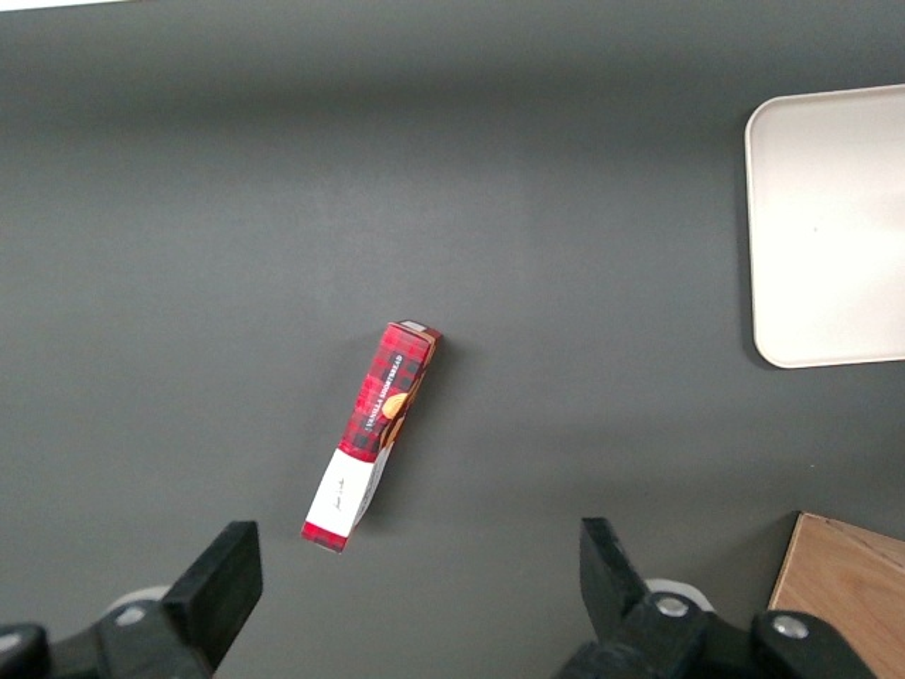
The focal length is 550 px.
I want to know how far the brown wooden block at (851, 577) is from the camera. 479 mm
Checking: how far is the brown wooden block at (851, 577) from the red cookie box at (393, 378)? 439 mm
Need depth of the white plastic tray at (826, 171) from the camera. 535 mm
